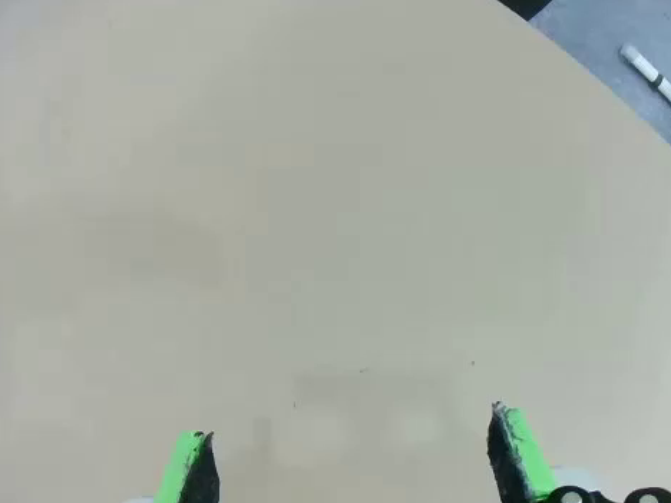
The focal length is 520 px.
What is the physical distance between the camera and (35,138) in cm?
26.7

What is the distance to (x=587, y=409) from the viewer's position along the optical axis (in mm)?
273

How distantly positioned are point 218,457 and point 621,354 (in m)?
0.246

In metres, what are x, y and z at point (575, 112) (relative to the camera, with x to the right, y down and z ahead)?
(0.161, -0.097, 0.316)

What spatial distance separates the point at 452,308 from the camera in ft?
0.904

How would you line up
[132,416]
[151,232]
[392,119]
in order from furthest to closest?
[392,119] > [151,232] > [132,416]

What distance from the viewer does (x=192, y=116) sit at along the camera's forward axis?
0.921 feet

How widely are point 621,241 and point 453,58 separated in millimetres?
161

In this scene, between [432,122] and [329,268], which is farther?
[432,122]

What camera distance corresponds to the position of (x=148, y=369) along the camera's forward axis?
24.9cm

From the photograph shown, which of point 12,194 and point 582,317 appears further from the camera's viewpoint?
point 582,317

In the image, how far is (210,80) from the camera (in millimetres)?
287

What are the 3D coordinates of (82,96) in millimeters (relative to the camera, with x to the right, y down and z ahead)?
(-151, -94, 276)

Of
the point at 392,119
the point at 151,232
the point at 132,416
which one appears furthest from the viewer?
the point at 392,119

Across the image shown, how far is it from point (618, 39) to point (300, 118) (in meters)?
1.642

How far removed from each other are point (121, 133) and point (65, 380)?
13.9 cm

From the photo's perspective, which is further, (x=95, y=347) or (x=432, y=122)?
(x=432, y=122)

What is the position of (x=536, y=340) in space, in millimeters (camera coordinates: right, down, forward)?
(116, 50, 278)

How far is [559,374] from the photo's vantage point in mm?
276

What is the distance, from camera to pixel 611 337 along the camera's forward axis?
285 millimetres

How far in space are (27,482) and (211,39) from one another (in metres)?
0.276

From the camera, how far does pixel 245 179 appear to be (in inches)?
10.89

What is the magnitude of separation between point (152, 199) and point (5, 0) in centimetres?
20.5
